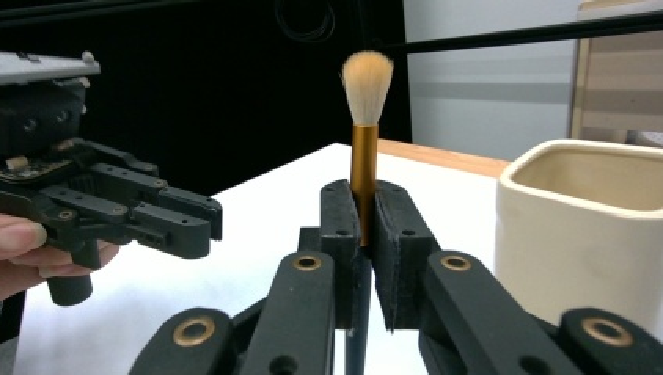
more remote of the spot at pixel x=407, y=324 and the spot at pixel x=563, y=223: The spot at pixel x=563, y=223.
more remote of the spot at pixel x=162, y=317 and the brush located at x=362, y=171: The spot at pixel x=162, y=317.
more remote of the spot at pixel x=354, y=52 and the spot at pixel x=29, y=236: The spot at pixel x=354, y=52.
more remote of the spot at pixel x=391, y=215 and the spot at pixel x=572, y=29: The spot at pixel x=572, y=29.
true distance the spot at pixel x=572, y=29 to the spot at pixel x=29, y=236: 114 cm.
